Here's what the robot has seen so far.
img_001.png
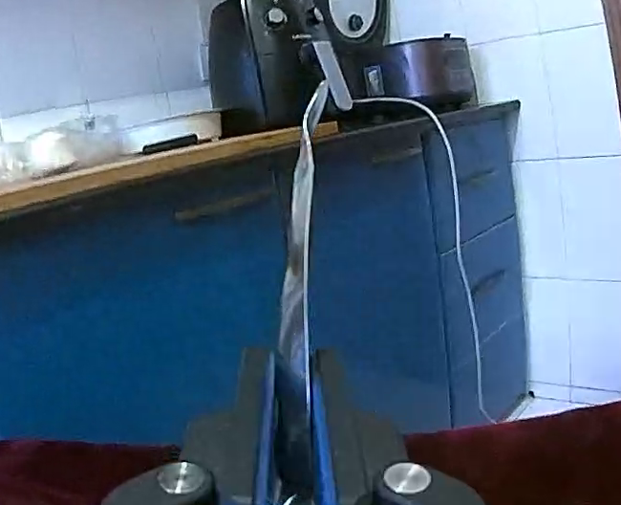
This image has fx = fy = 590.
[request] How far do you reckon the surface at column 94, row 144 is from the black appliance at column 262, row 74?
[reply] 33.6 cm.
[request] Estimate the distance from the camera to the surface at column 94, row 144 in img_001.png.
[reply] 91.8 cm.
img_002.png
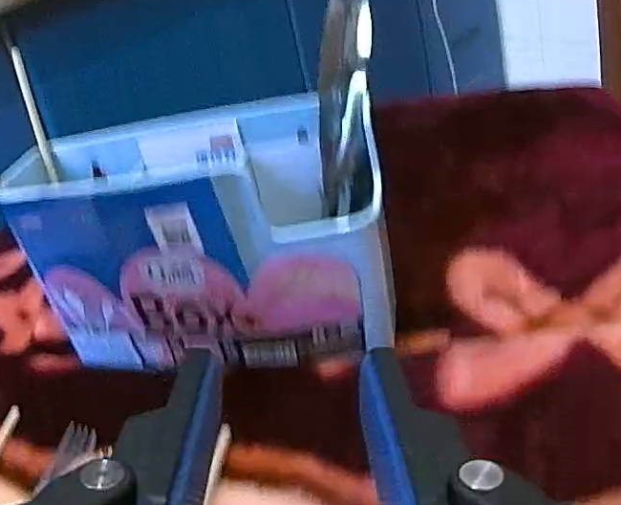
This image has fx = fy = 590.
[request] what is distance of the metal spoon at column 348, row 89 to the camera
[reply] 26.5 cm.
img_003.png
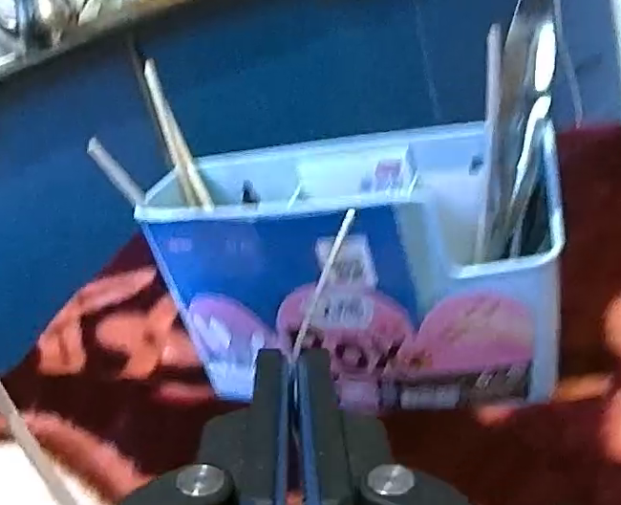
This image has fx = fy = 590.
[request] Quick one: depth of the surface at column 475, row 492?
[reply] 21.7 cm.
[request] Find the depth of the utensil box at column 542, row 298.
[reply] 23.0 cm.
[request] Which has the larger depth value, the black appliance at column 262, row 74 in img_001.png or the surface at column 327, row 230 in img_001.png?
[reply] The black appliance at column 262, row 74 in img_001.png.
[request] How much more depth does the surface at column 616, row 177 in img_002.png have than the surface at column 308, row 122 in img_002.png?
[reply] 7.0 cm.
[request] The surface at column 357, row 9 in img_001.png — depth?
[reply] 138.0 cm.
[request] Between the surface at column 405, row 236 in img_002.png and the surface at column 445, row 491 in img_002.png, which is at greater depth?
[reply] The surface at column 405, row 236 in img_002.png.
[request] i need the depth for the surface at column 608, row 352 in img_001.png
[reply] 132.0 cm.
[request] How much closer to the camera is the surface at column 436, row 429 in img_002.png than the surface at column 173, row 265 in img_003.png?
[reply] 17.8 cm.
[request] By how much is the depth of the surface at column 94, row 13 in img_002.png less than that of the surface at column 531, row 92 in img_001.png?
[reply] 59.8 cm.
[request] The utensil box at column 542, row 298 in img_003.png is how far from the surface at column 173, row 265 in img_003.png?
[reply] 16.7 cm.
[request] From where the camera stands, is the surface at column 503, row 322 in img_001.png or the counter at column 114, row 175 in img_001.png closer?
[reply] The counter at column 114, row 175 in img_001.png.
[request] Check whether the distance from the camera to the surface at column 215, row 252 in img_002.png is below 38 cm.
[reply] Yes.
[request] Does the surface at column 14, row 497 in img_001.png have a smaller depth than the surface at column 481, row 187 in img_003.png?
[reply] No.
